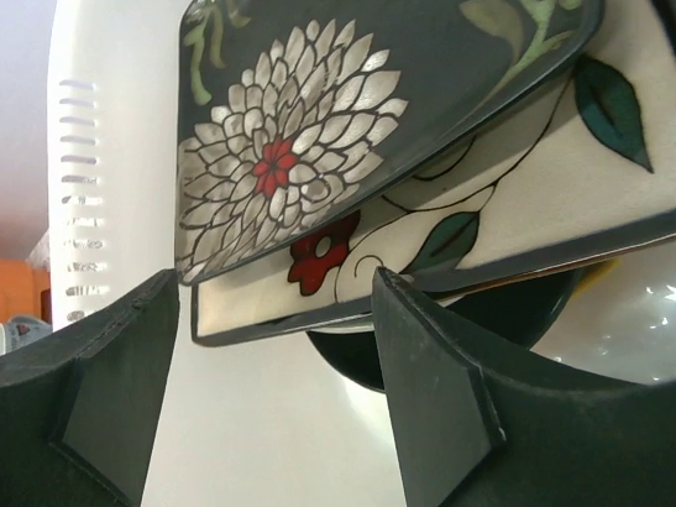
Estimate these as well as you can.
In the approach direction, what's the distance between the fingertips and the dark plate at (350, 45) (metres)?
0.091
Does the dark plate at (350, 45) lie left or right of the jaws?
right
